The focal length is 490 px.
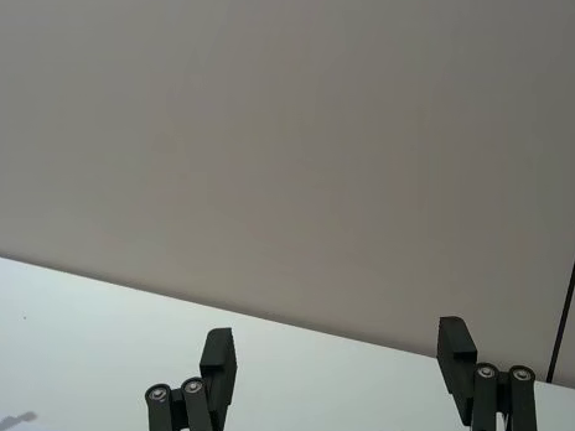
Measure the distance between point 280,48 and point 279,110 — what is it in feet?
0.167

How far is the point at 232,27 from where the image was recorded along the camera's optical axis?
407mm

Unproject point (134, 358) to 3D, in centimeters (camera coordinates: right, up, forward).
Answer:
(-14.0, -13.1, 45.8)

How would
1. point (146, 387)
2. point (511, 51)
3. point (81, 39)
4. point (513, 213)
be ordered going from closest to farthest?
point (511, 51) → point (513, 213) → point (146, 387) → point (81, 39)

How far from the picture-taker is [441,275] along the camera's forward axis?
16.32 inches

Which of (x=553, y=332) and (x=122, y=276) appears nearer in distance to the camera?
(x=553, y=332)

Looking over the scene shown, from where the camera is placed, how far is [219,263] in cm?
51.3

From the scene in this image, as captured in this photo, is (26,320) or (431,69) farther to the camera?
(26,320)

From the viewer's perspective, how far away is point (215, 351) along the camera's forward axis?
15.4 centimetres

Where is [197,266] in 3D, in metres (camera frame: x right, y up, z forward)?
(-0.095, -0.055, 0.529)

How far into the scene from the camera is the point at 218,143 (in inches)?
17.97

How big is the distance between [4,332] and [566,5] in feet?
1.833

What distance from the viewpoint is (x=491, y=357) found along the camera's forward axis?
424 millimetres

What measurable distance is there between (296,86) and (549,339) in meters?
0.301

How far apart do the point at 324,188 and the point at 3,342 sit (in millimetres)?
341

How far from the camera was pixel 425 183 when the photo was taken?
38.9cm

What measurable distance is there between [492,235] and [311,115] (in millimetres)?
178

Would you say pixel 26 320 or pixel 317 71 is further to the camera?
pixel 26 320

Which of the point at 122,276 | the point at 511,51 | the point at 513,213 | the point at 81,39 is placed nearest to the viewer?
the point at 511,51

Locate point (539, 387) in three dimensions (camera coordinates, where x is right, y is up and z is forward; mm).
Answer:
(216, -147, 402)

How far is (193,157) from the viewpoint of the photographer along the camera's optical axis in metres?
0.475

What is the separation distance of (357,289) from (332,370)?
0.077 metres

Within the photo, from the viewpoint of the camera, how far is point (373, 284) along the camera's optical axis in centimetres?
44.7
